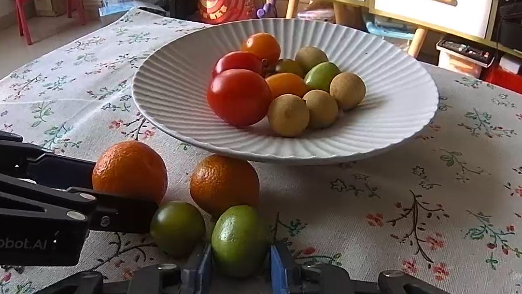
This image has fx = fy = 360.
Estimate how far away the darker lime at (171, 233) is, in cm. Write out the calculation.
True span ≈ 2.6 cm
Edges: (157, 246), (199, 210)
Apparent span = √((199 − 157)² + (246 − 210)²) = 55 px
Distance = focal length × true span ÷ apparent span = 360 × 2.6 ÷ 55 = 17.0 cm
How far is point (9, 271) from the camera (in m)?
0.163
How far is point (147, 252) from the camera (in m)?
0.175
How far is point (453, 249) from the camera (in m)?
0.158
